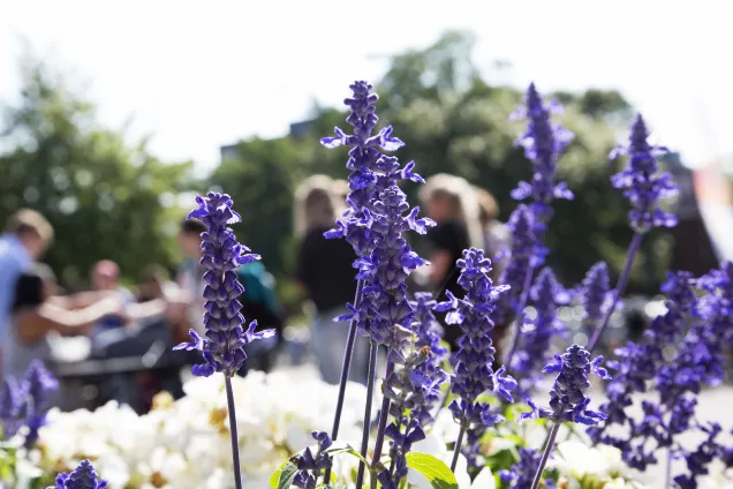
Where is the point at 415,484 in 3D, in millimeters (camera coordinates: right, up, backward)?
(76, -371, -1179)

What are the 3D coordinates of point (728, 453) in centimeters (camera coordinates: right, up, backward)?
(78, -45, -164)

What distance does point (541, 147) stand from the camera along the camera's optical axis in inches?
81.0

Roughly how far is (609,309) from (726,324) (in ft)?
0.99

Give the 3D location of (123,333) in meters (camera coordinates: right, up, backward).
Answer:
(-2.14, -0.79, -6.73)

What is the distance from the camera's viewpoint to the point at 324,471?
46.1 inches

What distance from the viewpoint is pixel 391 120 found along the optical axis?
27125mm

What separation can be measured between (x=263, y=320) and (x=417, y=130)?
2147cm

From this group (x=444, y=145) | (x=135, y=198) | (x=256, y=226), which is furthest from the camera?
(x=256, y=226)

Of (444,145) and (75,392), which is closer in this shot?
(75,392)

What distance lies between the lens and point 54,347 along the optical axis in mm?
6172

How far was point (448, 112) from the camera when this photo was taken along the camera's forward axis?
28016 millimetres

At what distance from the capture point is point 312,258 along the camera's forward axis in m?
5.25

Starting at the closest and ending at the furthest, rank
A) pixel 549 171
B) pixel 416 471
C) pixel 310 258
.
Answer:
pixel 416 471 → pixel 549 171 → pixel 310 258

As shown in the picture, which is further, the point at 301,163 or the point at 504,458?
the point at 301,163

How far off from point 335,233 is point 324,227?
13.6 ft

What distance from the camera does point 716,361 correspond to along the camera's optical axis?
1602 millimetres

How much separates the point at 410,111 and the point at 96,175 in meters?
11.7

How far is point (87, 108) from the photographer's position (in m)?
20.1

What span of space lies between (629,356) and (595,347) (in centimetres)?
45

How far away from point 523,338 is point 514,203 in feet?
76.4

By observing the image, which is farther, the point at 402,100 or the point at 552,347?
the point at 402,100

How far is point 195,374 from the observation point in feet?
3.37
